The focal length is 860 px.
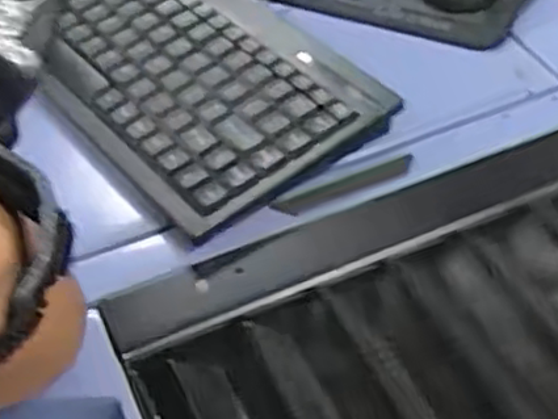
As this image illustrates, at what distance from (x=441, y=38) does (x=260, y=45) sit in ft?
0.421

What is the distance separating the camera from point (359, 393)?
0.404 m

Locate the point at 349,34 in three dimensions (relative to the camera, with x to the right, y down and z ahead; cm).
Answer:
(4.6, -11.4, 55.7)

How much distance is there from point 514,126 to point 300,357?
19.8cm

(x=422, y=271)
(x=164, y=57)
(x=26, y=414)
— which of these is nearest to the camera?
(x=26, y=414)

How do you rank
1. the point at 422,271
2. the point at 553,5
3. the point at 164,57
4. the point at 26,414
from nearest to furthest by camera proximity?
the point at 26,414
the point at 422,271
the point at 164,57
the point at 553,5

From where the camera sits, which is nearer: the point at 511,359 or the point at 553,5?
the point at 511,359

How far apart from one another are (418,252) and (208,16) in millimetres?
209

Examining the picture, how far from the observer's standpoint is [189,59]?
51.6 cm

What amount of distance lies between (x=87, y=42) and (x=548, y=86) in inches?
11.37

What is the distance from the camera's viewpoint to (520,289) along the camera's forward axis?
1.420 ft

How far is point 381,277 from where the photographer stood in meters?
0.434

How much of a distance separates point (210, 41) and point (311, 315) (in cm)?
19.9

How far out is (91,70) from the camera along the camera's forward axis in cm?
51.8

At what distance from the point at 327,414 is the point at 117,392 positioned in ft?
0.314

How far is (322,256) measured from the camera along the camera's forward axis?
0.440 meters

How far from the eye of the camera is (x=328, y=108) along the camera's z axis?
47.6 centimetres

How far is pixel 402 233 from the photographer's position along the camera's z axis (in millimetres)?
451

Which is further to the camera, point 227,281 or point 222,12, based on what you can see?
point 222,12

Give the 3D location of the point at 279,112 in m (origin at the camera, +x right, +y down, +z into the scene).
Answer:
(0.000, -0.054, 0.478)

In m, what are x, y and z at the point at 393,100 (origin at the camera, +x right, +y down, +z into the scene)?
(0.065, -0.062, 0.487)

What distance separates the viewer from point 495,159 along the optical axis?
19.09 inches
